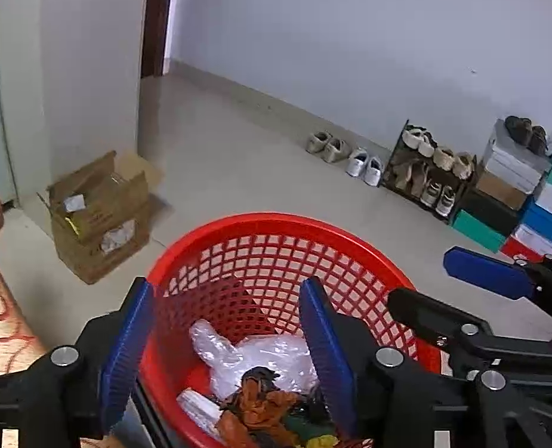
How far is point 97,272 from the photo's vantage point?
944mm

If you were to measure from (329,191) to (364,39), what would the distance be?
772mm

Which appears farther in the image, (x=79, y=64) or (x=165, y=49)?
(x=165, y=49)

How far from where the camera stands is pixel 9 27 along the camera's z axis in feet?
1.990

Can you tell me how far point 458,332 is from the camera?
13.0 centimetres

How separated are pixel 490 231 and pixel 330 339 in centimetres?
172.5

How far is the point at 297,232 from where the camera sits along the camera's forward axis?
0.302 m

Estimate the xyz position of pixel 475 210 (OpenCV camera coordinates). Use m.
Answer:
(0.920, -0.046, 1.508)

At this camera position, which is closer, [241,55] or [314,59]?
[314,59]

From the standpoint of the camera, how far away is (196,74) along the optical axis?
2.128m

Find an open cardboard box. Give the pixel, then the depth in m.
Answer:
(99, 213), 0.846 m

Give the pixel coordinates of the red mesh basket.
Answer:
(284, 225)

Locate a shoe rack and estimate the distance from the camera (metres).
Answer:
(427, 171), 1.560 metres

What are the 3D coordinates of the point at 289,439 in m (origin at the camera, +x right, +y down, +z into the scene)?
(0.015, 0.153, 0.230)

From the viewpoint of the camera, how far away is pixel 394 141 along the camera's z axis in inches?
70.87

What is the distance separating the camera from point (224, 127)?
178.1 centimetres

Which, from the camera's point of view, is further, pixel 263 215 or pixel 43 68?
pixel 43 68

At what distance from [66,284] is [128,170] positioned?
37.7 centimetres

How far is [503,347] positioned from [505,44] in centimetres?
172.5

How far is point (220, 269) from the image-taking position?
0.964ft

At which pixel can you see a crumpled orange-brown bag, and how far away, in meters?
[260, 404], 0.224 meters
